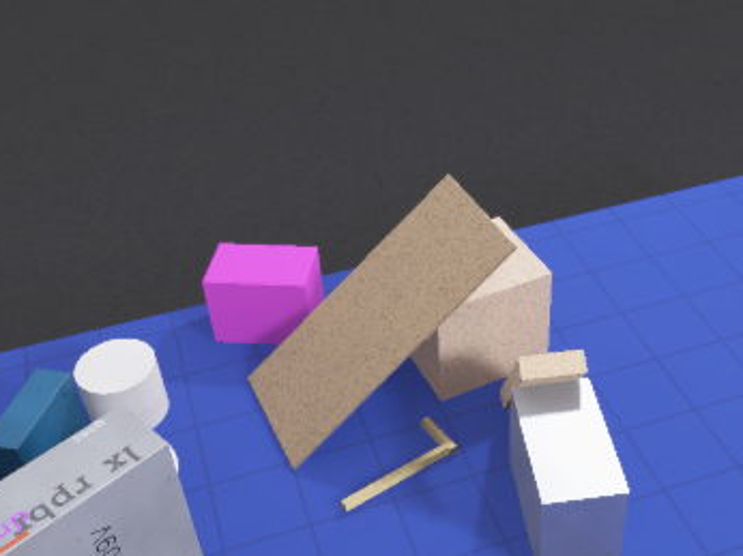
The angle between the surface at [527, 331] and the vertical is 0 deg.
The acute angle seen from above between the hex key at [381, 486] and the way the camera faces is 61 deg.
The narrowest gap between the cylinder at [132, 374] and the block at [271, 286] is 5.9 centimetres.
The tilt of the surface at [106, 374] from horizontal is 0 deg.
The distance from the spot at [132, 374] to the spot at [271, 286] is 11.6 centimetres.
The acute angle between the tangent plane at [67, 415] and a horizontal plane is 90 deg.
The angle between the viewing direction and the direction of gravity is 51 deg.
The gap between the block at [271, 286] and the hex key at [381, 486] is 11.9 centimetres.
